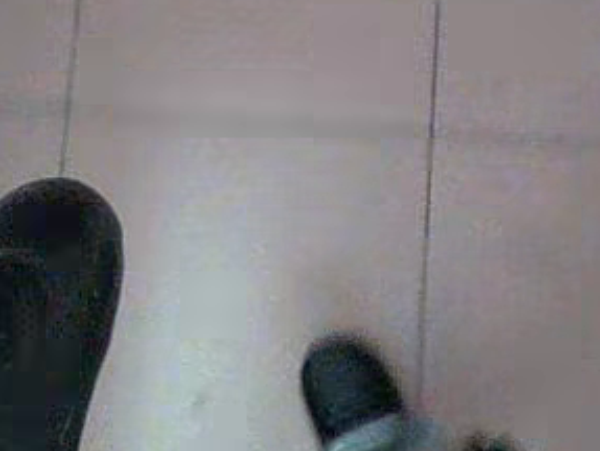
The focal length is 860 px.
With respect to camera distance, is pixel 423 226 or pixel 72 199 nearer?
pixel 72 199

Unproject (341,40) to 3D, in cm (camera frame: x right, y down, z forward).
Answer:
(3.2, -14.7, 65.1)

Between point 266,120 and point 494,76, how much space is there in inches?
7.15

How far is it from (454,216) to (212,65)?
224mm

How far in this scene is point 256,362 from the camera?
652 millimetres

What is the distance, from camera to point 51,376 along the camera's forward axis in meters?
0.078

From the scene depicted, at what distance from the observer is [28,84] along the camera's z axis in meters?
0.660

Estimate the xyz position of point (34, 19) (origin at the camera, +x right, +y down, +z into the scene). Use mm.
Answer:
(-212, -165, 662)

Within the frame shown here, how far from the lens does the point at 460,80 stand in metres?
0.647

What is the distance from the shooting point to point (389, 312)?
2.131 ft

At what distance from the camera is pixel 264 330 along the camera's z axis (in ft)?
2.138

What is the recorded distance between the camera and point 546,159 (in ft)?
2.123

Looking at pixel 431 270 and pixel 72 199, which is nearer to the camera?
pixel 72 199

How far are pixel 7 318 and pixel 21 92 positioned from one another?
632mm

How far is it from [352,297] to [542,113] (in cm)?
20.6

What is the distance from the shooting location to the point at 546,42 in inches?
25.37

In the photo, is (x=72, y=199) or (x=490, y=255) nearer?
(x=72, y=199)

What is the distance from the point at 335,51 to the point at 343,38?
1.2cm

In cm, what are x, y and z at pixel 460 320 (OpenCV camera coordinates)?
(12.3, 7.2, 64.8)

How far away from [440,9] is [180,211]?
0.848 feet

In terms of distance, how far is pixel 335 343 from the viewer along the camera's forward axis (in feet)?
2.135
